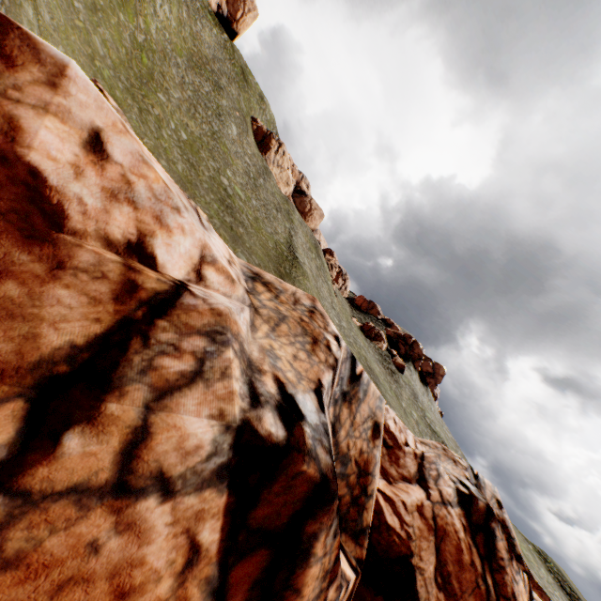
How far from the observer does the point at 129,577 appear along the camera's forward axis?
3275 millimetres

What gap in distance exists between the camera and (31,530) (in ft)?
8.91

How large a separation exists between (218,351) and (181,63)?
1781 inches

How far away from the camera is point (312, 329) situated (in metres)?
7.37

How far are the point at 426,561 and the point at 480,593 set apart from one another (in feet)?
11.2

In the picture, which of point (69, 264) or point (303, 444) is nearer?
point (69, 264)

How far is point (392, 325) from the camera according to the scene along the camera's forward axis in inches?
2852

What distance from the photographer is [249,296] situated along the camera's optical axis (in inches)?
260

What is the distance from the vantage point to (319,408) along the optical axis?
5.89 m

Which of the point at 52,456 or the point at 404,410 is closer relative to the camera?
the point at 52,456

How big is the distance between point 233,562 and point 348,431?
15.1ft

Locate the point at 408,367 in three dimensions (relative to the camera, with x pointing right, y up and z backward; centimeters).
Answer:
(2326, -1440, -6444)

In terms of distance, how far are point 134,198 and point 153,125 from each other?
25.6 m

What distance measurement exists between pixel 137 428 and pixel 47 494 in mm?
886

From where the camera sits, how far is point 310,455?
5043 mm

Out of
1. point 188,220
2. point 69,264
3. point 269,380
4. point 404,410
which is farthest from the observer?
point 404,410

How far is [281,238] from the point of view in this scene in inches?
1577

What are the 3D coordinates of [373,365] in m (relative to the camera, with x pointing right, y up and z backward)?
(11.51, -10.32, -47.53)

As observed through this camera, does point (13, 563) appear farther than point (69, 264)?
No

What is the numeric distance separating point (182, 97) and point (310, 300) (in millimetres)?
35896

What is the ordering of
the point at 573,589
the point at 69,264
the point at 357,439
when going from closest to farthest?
1. the point at 69,264
2. the point at 357,439
3. the point at 573,589

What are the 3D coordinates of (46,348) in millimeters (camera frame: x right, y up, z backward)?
(-2790, -531, -3301)

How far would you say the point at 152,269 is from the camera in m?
4.46
